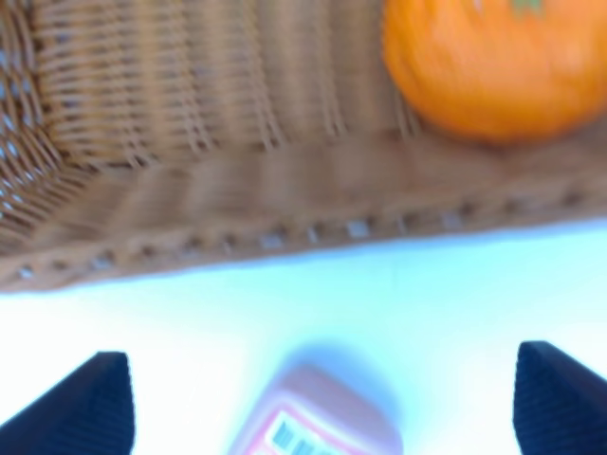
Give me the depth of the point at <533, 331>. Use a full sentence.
From the viewpoint of this photo, the point at <533, 331> is 22.6 cm away.
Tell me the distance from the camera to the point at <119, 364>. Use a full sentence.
The point at <119, 364> lies at roughly 11.3 cm from the camera.
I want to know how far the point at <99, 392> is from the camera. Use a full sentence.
The picture puts the point at <99, 392> at a depth of 10.3 cm.
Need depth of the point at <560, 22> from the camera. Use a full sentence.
The point at <560, 22> has a depth from the camera of 15.4 cm.
